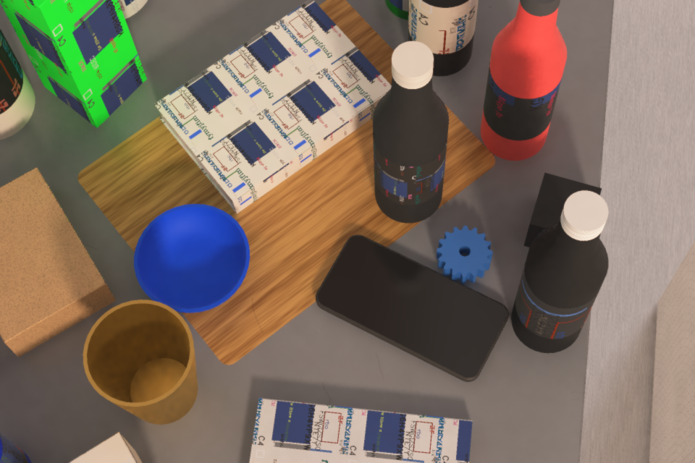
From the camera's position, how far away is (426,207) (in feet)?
3.493

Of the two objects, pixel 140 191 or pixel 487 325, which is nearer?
pixel 487 325

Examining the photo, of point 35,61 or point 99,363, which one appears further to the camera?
point 35,61

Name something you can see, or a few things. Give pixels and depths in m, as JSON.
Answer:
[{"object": "gear", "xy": [466, 246], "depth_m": 1.061}, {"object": "phone", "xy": [413, 307], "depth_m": 1.049}]

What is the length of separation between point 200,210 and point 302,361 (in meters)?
0.158

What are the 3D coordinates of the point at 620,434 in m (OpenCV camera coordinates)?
(0.429, 0.319, 1.944)

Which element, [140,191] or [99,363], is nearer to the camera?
[99,363]

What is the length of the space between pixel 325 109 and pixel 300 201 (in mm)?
85

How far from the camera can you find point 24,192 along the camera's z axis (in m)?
1.065

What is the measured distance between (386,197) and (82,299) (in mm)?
268

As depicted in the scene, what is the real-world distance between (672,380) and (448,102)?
85.6 cm

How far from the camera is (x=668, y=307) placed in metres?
1.922

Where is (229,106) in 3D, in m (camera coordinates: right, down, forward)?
(-0.105, -0.112, 1.107)

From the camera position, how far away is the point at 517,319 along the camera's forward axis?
1.017m

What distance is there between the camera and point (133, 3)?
1161mm

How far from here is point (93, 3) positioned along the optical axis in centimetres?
100.5

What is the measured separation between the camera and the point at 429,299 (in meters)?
1.052

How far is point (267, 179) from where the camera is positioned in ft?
3.552
